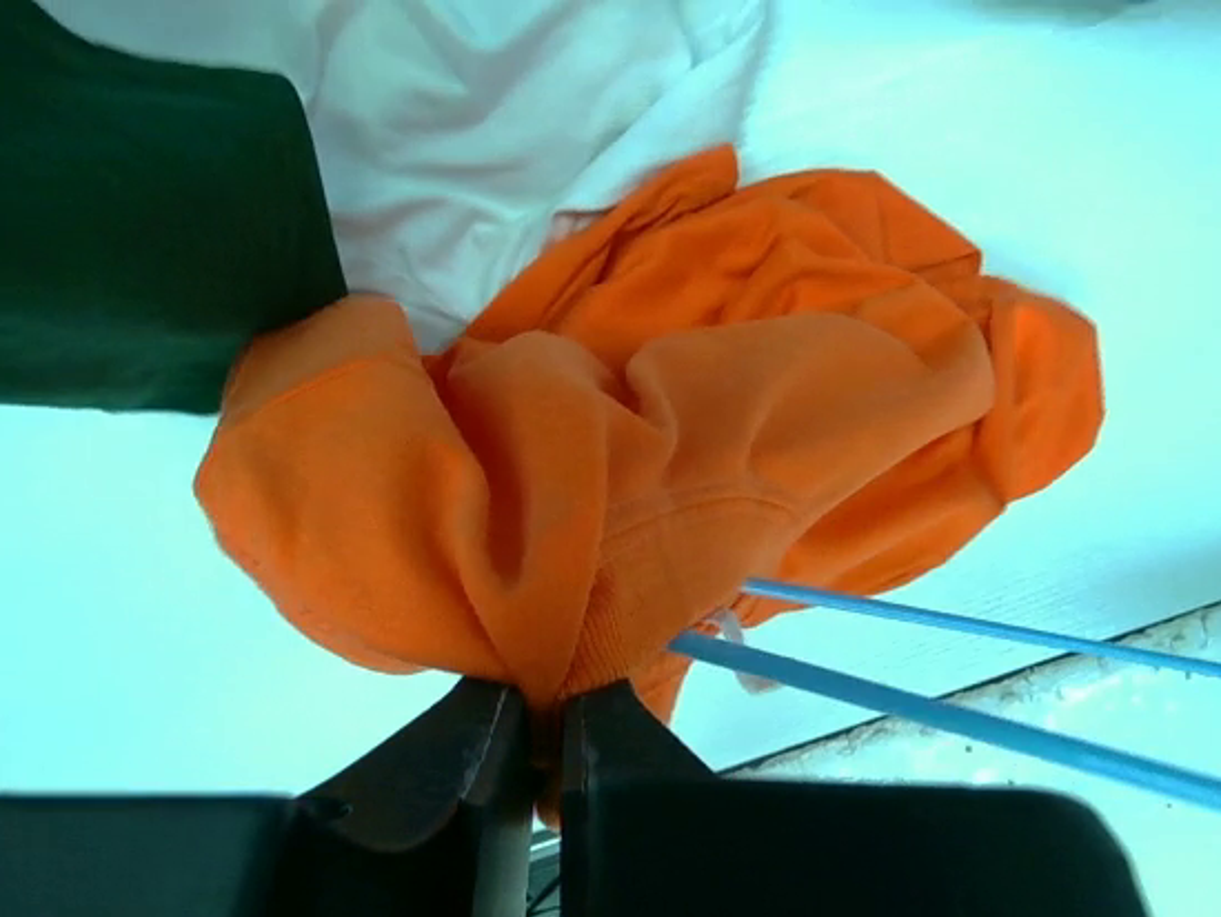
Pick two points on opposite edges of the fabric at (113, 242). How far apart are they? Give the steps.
Actual size ≈ 11.9 cm
Opposite edges: (113, 52), (113, 407)
Size in the image = 407 - 52 = 355 px
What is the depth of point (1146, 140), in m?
0.380
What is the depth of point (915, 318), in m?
0.332
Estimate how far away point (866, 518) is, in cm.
36.1
